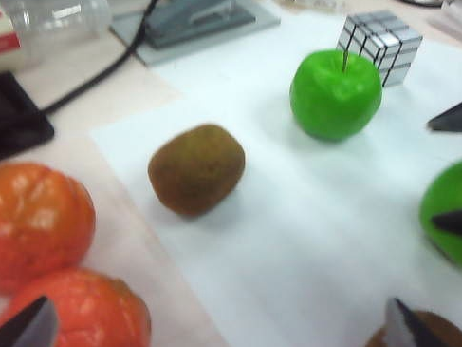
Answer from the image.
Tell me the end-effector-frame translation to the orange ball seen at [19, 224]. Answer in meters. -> Left: 0.11 meters, down: 0.07 meters, forward: 0.10 meters.
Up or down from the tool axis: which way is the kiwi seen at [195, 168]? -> Down.
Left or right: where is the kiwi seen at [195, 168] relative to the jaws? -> Left.
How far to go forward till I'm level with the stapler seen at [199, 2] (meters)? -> 0.39 meters.
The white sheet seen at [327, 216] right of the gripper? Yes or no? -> Yes.
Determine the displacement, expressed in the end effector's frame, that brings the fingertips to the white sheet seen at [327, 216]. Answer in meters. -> Right: 0.06 meters, down: 0.14 meters, forward: 0.20 meters.
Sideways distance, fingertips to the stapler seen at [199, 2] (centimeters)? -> Left: 6 centimeters.
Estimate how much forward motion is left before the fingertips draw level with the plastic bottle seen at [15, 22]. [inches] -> 12 inches.
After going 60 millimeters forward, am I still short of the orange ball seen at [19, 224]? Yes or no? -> Yes.
